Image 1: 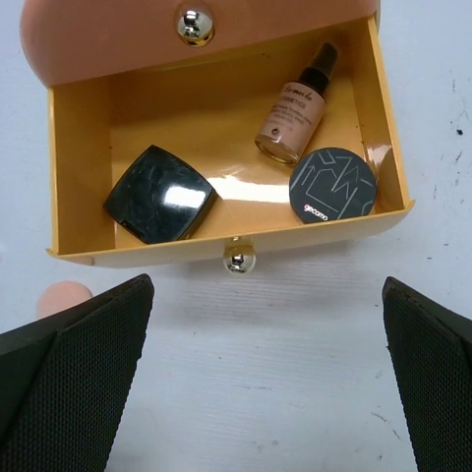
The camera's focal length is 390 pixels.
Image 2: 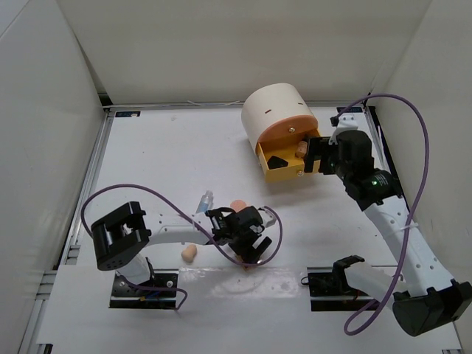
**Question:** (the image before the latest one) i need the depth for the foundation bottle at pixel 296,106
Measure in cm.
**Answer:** Around 28.4 cm

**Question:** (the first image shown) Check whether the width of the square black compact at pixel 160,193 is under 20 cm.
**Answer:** Yes

